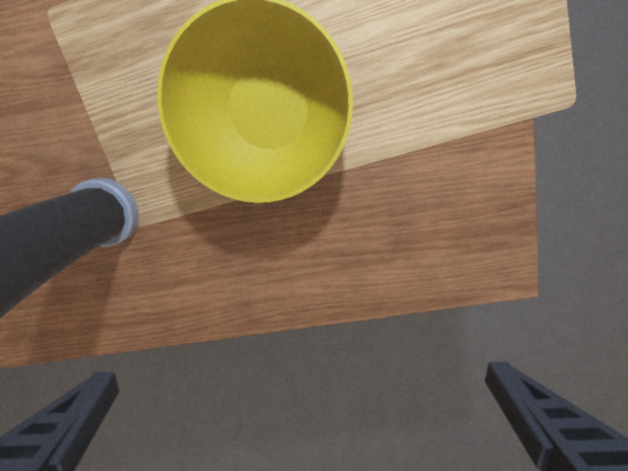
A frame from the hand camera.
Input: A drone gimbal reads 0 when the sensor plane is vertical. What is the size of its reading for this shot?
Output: 73°
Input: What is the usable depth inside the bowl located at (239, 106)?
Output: 84 mm
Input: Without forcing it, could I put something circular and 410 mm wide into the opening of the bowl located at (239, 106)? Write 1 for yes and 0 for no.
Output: 0
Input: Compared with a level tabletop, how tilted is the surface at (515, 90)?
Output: 0°
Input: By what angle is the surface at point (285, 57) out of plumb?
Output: 53°
